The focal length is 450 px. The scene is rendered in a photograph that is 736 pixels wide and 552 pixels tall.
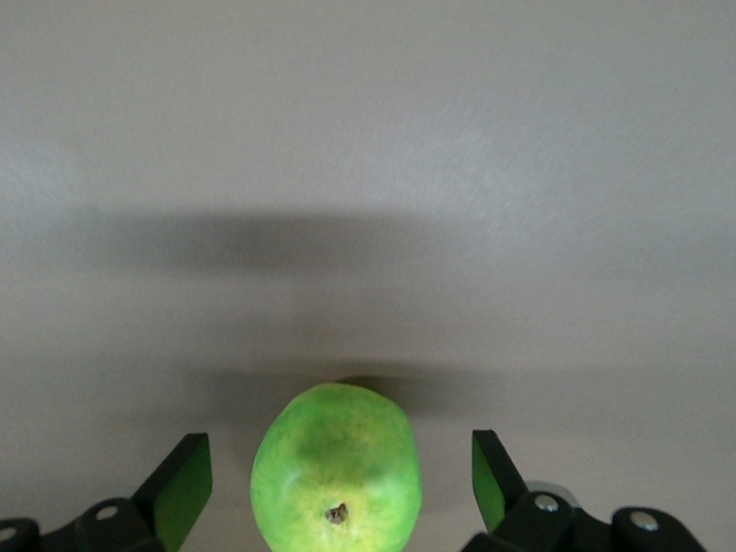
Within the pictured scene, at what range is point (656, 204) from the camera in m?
0.215

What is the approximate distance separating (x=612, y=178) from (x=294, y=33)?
0.166m

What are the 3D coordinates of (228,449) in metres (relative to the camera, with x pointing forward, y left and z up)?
(0.238, 0.077, -0.092)

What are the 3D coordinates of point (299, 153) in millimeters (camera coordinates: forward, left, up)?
(214, 34, 60)

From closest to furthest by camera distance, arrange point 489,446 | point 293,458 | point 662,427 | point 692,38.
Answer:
point 489,446
point 293,458
point 692,38
point 662,427

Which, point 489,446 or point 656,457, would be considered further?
point 656,457

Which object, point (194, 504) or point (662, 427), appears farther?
point (662, 427)

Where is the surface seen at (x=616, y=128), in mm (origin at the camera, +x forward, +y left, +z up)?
(210, -117, 71)

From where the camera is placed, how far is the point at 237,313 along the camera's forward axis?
0.743 feet

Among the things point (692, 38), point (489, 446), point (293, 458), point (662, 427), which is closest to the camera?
point (489, 446)

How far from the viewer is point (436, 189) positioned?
0.216 m

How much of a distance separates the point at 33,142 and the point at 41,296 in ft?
0.252

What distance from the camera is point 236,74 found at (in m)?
0.209

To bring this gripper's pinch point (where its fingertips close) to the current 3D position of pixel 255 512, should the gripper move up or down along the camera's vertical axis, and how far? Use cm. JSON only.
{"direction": "down", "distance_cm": 3.5}

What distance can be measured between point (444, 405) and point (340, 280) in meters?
0.085

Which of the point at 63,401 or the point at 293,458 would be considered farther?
the point at 63,401

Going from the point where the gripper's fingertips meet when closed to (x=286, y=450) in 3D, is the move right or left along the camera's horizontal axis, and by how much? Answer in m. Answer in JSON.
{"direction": "left", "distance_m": 0.022}

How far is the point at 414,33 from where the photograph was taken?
0.205 metres

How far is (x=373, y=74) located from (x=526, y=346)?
0.154 metres

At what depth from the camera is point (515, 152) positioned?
21.2 centimetres

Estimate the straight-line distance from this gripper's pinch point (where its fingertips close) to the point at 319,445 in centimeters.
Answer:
1.5

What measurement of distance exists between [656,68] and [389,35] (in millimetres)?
126

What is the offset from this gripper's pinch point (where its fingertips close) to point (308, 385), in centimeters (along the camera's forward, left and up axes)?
(6.8, 2.2, 0.3)

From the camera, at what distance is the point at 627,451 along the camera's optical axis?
0.771 ft

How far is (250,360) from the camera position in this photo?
0.230 meters

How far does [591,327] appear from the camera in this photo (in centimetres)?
22.5

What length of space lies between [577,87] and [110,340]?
0.865ft
